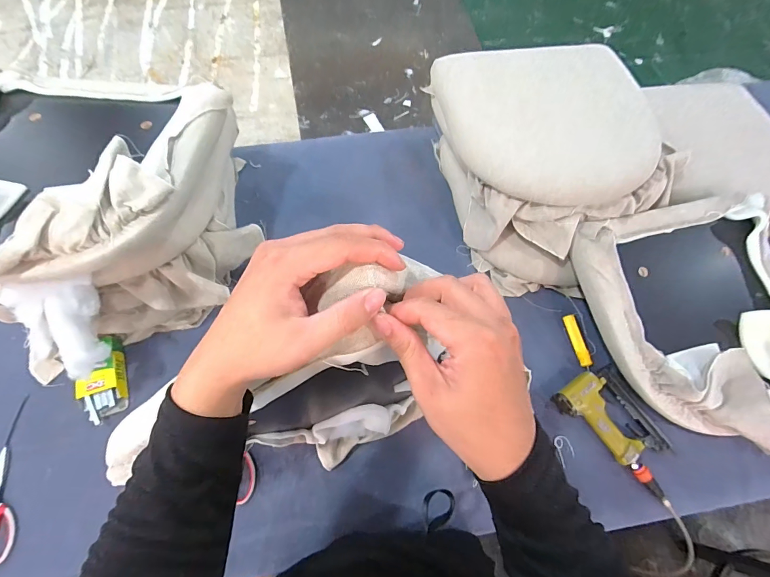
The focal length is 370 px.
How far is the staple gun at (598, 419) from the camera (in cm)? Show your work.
Opposite edges: (551, 398), (665, 500)
True size ~ 30.1 cm
Size in the image = sqrt((665 - 551)**2 + (500 - 398)**2) = 153 px
Depth = focal length * true size / size in the image = 370 * 30.1 / 153 = 72.8 cm
